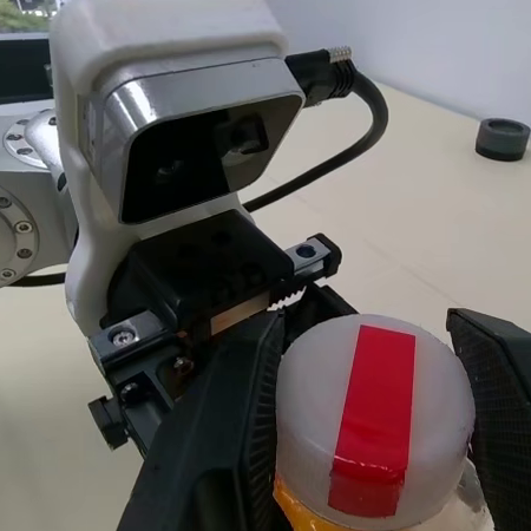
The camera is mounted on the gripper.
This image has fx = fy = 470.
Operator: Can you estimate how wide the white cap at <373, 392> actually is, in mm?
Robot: 34 millimetres
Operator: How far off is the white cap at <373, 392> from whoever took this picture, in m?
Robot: 0.081 metres
